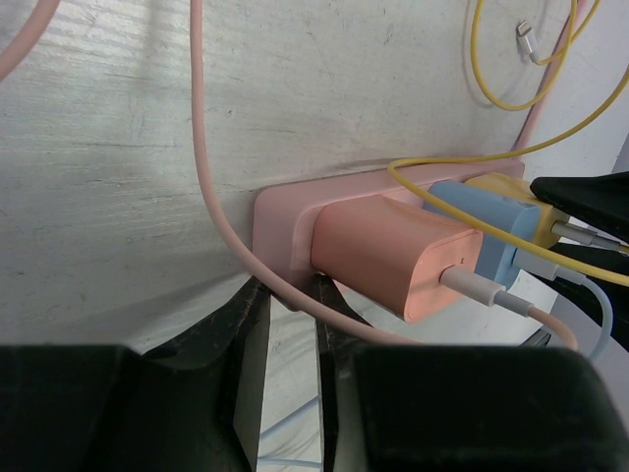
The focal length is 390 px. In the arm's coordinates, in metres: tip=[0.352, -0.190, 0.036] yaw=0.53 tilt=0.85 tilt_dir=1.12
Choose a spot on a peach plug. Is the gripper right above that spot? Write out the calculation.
Peach plug: at (393, 261)
Going straight down, the gripper lands at: (293, 283)
Gap right in the image ≈ 0.006 m
Gap up in the image ≈ 0.024 m
Image right, in the arm's axes = (cos(yaw), sin(yaw)) = (cos(0.53), sin(0.53)) = (0.863, 0.506)
Image up, in the arm's axes = (-sin(yaw), cos(yaw)) = (-0.506, 0.863)
Move = gap right × image right + gap up × image up = 0.006 × (0.863, 0.506) + 0.024 × (-0.506, 0.863) = (-0.007, 0.024) m
Goal = tip + move = (0.352, -0.190) + (-0.007, 0.024) = (0.345, -0.166) m
Length of the move = √((-0.007)² + 0.024²) = 0.025 m
Lined up (within 0.02 m)? 0.025 ≥ 0.02, so no
